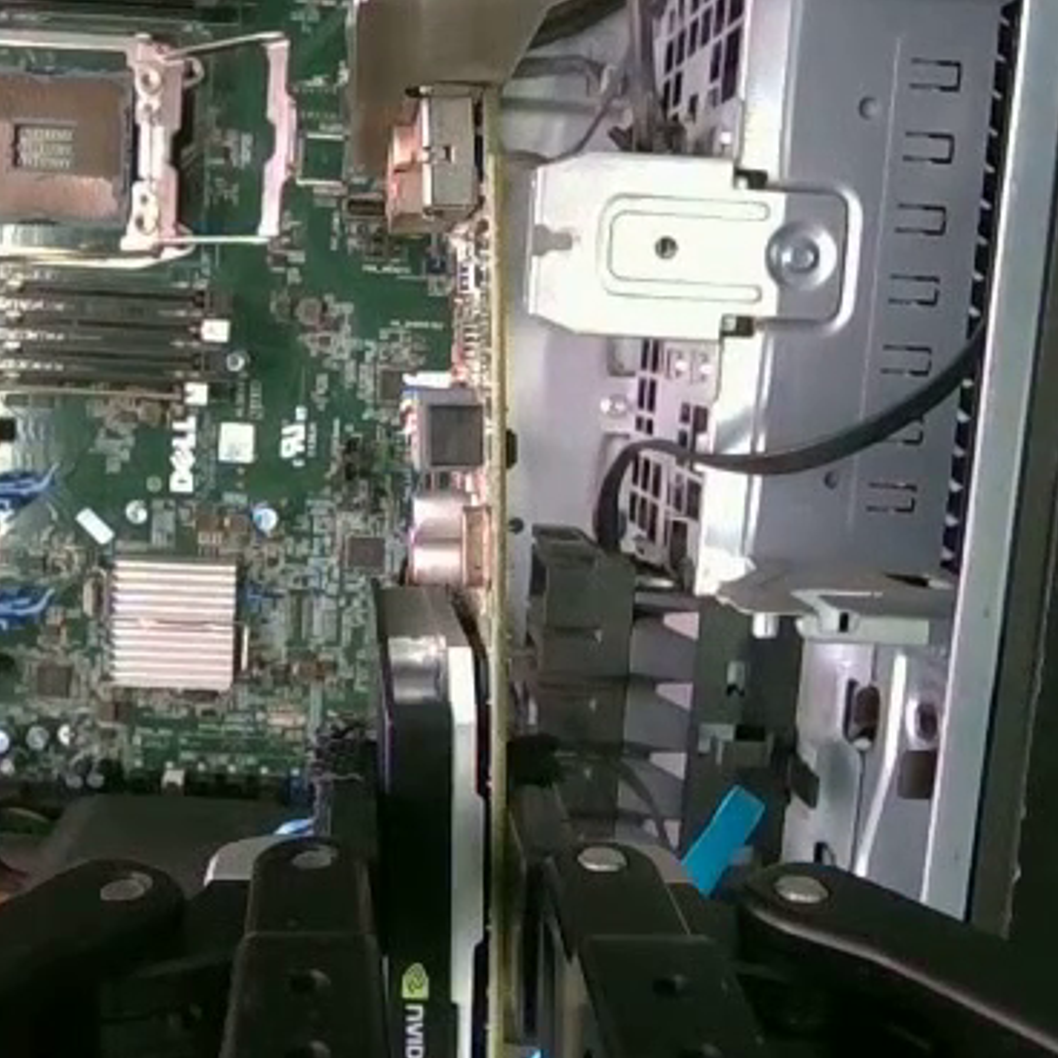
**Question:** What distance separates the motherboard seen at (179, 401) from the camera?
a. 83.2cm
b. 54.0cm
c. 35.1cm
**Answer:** c

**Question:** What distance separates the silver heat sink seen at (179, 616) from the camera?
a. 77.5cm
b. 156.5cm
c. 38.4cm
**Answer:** c

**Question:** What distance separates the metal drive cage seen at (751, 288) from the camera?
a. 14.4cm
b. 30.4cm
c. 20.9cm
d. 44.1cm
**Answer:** b

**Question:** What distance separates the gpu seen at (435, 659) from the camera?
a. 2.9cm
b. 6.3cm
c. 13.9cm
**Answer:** c

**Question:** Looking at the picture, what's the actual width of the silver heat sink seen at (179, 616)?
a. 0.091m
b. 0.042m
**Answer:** b

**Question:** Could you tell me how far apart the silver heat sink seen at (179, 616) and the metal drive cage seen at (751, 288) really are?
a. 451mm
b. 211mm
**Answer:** b

